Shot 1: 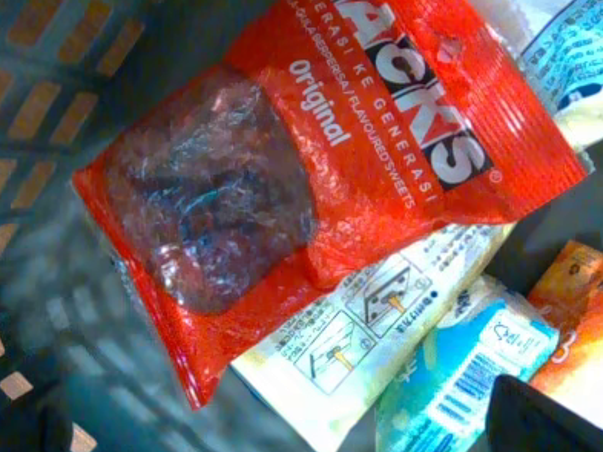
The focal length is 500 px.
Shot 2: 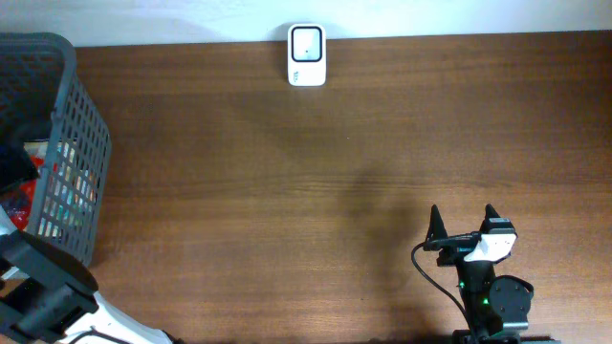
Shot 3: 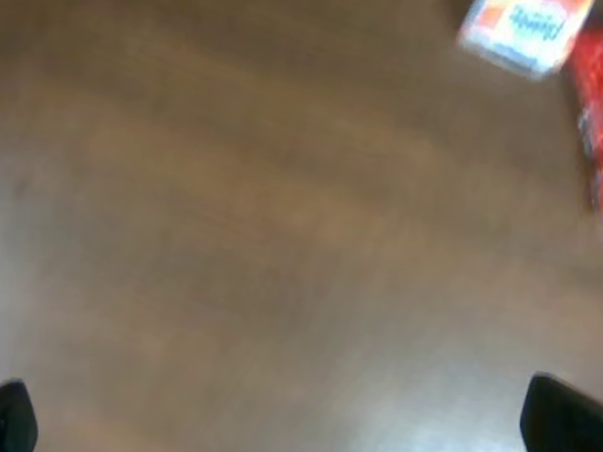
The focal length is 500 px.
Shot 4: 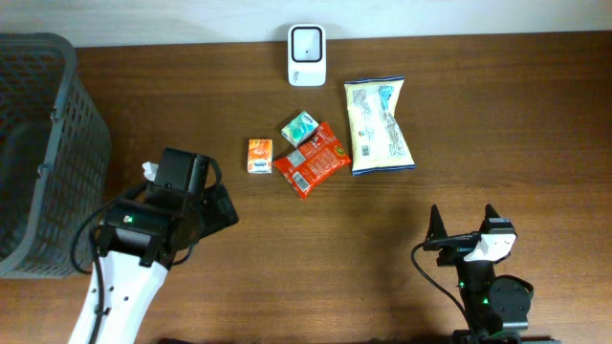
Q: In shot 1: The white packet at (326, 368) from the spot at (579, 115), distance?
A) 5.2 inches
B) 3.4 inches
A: A
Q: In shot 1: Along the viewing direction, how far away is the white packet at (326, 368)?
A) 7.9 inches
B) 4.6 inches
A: A
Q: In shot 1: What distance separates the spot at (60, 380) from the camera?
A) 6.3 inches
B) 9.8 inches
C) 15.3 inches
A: B
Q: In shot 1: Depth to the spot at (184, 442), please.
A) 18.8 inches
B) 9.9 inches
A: B
